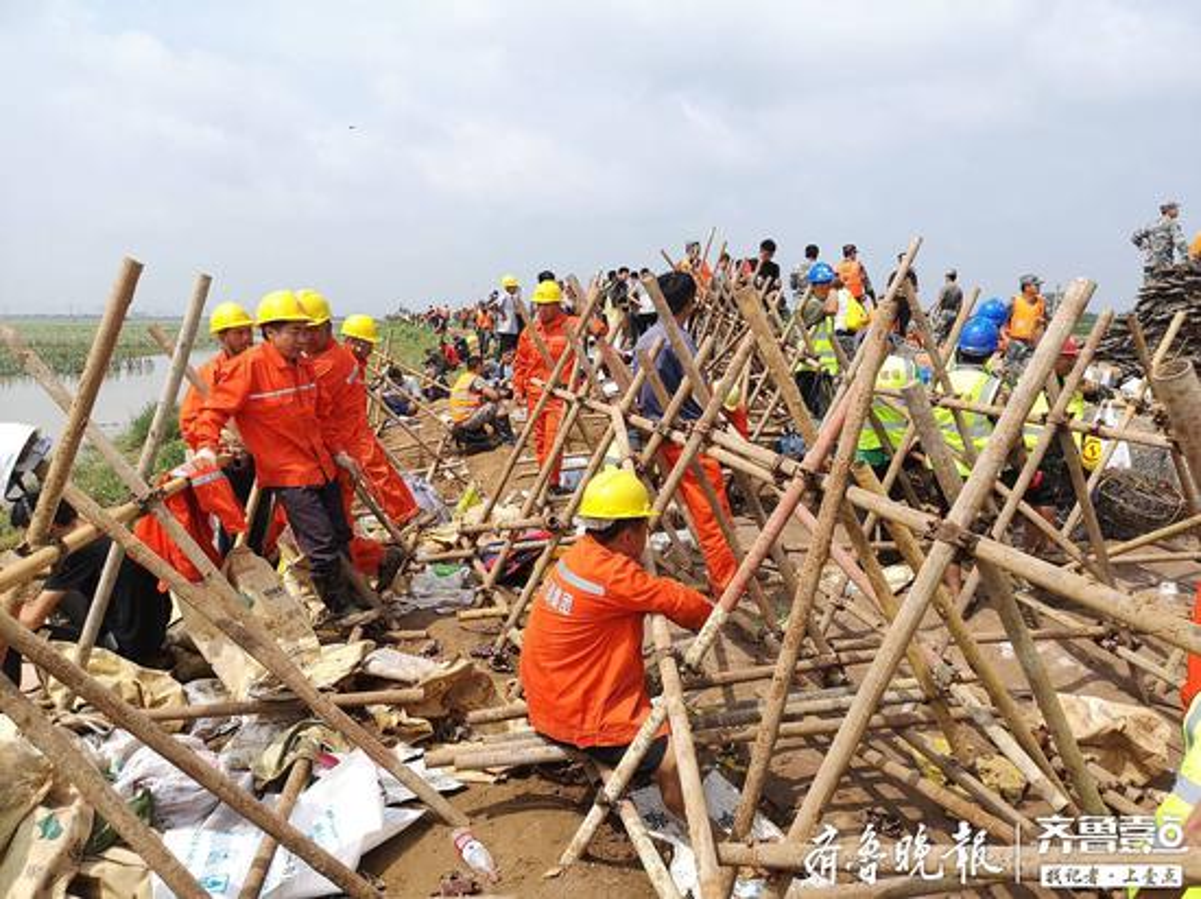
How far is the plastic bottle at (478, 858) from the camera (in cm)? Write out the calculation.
Opposite edges: (456, 828), (494, 883)
Physical span ~ 30.9 cm
Apparent span = sqrt((494 - 456)**2 + (883 - 828)**2) = 67 px
Focal length ~ 800 px
Depth = focal length * physical span / apparent span = 800 * 30.9 / 67 = 369.0 cm
